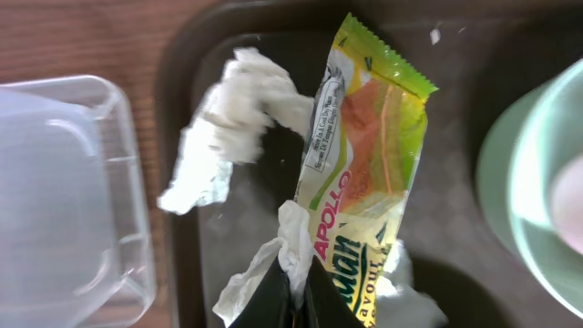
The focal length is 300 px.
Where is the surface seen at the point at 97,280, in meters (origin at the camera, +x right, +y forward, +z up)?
(-0.116, 0.171, -0.067)

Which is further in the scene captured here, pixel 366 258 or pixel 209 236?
pixel 209 236

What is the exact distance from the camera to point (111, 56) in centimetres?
17.0

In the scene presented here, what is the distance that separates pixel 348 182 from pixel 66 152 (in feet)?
0.53

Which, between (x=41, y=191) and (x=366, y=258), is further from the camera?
(x=41, y=191)

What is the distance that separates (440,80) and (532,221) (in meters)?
0.09

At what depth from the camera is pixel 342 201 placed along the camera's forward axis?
0.13 metres

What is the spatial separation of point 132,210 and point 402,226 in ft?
0.50

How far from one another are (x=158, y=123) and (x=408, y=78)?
0.13 metres

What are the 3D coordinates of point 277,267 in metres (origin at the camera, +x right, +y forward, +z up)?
(-0.004, 0.076, -0.026)

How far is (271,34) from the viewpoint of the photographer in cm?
16.1

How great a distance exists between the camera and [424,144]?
0.16 metres

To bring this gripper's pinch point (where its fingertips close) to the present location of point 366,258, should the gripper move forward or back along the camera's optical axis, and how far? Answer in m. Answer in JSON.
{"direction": "forward", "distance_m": 0.035}

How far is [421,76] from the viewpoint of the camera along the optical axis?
0.469ft

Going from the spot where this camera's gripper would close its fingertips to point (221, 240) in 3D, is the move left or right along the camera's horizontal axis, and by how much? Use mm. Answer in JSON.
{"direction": "left", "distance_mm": 41}

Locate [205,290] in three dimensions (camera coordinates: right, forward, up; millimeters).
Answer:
(-52, 172, -73)

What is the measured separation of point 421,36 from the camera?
0.517ft

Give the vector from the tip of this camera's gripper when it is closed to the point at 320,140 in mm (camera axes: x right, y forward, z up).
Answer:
(12, 35, 44)

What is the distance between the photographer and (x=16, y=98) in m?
0.17

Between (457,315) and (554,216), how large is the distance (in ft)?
0.24

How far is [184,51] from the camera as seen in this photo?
15.6 cm

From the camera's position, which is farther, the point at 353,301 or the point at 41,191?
the point at 41,191

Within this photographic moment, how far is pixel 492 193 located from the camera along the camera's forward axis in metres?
0.14

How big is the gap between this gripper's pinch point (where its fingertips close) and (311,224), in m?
0.03

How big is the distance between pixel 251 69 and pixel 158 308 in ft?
0.49
